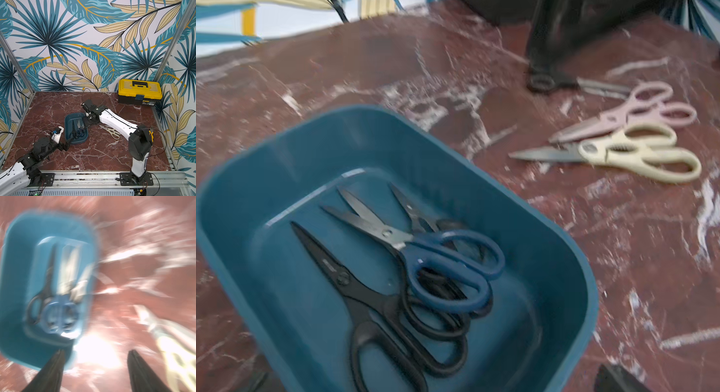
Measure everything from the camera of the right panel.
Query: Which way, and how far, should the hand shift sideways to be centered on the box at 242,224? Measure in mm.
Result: Left 151 mm.
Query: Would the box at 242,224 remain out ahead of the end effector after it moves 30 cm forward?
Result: Nope.
